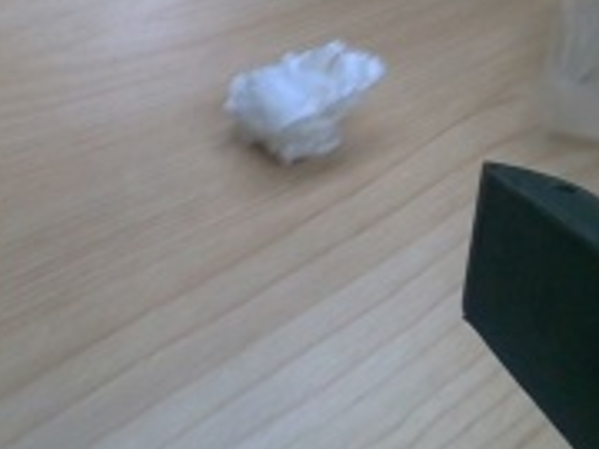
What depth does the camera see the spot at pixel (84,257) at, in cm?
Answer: 19.0
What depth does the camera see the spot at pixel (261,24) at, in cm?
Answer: 26.5
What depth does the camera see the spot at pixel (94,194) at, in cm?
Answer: 20.3
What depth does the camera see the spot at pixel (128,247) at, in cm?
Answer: 19.5
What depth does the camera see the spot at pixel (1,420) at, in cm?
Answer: 16.0
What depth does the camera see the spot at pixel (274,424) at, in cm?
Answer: 17.5
